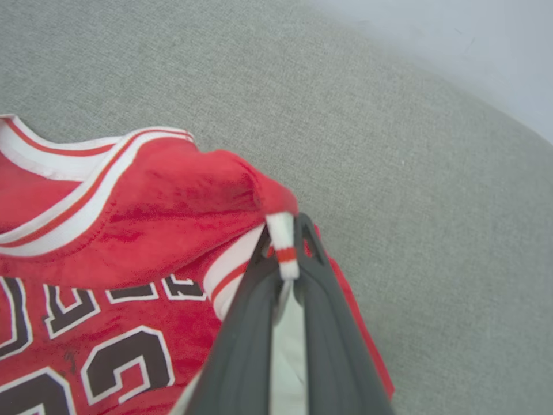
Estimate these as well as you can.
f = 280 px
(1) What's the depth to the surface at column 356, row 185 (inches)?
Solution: 8.6 in.
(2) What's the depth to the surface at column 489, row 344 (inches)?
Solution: 8.2 in.
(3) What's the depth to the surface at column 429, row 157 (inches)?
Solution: 9.7 in.
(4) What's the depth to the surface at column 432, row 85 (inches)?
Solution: 11.2 in.
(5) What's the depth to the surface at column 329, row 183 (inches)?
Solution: 8.4 in.
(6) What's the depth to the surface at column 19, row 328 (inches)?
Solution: 5.7 in.
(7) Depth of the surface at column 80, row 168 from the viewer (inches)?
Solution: 6.8 in.
